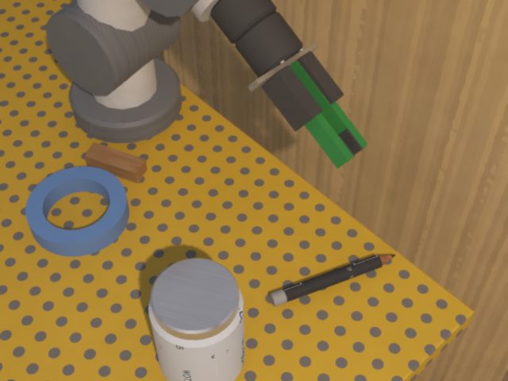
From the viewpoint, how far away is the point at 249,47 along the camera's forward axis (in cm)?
75.0

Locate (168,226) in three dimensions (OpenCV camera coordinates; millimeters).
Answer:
(-98, 42, 860)

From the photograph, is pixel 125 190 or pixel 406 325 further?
pixel 125 190

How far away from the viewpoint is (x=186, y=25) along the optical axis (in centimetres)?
136.1

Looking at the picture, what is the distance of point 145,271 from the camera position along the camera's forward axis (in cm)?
82.0

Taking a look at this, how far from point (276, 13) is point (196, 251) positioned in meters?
0.275

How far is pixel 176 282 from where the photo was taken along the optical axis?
26.31 inches

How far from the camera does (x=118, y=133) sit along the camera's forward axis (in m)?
0.927

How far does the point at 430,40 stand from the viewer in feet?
3.036

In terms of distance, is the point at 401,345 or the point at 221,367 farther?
the point at 401,345

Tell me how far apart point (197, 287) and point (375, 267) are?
0.767ft

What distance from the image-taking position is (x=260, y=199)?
0.885m

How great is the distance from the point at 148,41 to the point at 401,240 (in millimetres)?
557

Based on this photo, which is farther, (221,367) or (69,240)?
(69,240)

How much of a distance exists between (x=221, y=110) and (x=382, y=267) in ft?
2.257

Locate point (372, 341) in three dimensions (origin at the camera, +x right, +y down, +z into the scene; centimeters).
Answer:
(12.1, 15.4, 76.3)

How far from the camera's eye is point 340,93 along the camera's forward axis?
77.9cm
